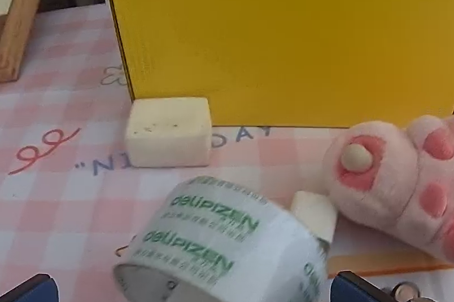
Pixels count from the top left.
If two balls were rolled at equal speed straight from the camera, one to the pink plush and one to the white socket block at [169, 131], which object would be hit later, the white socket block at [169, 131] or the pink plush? the white socket block
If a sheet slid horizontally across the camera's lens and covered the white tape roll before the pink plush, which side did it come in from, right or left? left
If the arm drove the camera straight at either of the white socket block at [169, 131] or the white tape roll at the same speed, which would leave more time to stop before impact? the white socket block
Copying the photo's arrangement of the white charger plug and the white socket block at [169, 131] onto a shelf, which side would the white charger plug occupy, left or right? right
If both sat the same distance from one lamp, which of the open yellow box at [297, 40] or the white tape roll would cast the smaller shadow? the white tape roll
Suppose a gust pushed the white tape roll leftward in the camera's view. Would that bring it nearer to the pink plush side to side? no
